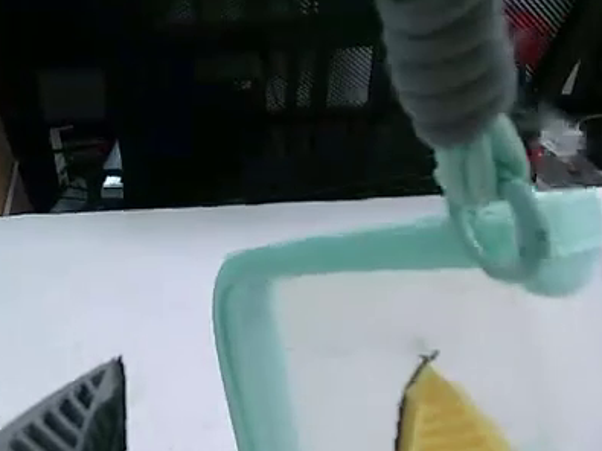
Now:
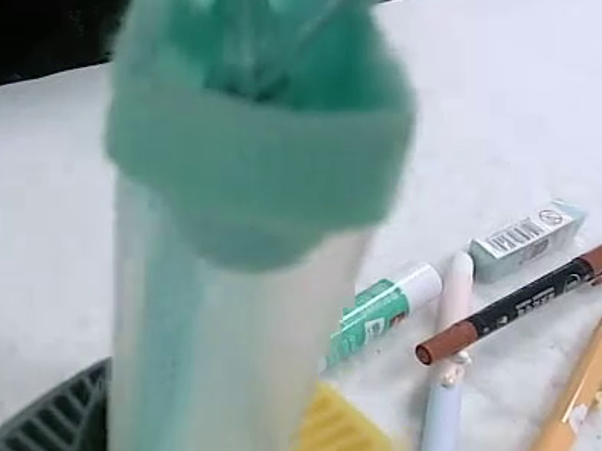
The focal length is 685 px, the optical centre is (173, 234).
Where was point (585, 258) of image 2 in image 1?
out of view
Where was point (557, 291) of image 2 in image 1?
out of view
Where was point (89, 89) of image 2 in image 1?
[294, 215]
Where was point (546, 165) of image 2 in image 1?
out of view
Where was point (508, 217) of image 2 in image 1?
out of view
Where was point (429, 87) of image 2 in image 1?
out of view
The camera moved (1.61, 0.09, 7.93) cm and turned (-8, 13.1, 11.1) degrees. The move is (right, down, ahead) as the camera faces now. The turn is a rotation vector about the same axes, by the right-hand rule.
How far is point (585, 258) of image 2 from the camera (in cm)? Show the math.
Same point in image 1: out of view, so can't triangulate
Depth by eye ≈ 31.2 cm
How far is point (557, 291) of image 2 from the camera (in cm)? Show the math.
Same point in image 1: out of view, so can't triangulate
Depth by eye ≈ 30.4 cm
